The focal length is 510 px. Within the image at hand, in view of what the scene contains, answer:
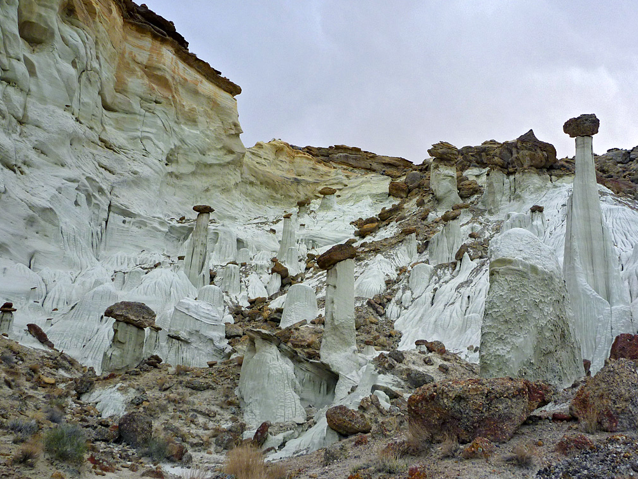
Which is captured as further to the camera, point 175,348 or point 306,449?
point 175,348

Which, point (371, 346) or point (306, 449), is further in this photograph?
point (371, 346)

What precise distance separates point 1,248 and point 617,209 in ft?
108

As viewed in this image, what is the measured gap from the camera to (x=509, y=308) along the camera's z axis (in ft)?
28.5

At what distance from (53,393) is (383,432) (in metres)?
9.28

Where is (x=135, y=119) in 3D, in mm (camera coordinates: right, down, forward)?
(-14998, -9785, 41904)

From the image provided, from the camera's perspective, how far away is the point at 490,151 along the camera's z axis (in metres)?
47.2

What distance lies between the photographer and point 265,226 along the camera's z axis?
1890 inches

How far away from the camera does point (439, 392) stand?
632 centimetres

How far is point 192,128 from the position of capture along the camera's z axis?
153 ft

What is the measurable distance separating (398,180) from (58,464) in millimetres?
51141

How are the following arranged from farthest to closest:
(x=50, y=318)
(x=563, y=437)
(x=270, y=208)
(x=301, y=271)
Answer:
(x=270, y=208) > (x=301, y=271) > (x=50, y=318) > (x=563, y=437)

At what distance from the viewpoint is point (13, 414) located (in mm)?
10216

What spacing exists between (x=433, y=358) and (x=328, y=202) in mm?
38546

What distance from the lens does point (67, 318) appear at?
23.2m

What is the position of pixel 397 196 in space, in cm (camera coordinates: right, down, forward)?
(799, -438, 5219)

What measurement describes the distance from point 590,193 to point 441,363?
1038 cm

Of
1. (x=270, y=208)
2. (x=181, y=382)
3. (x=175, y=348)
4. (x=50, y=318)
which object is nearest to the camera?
(x=181, y=382)

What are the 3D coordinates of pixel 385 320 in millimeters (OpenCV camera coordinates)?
(3294, 4003, 25405)

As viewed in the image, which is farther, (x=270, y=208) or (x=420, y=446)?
(x=270, y=208)

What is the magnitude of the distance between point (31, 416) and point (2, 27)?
2826cm

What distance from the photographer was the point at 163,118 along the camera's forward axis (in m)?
43.9

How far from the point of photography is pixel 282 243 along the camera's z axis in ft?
137
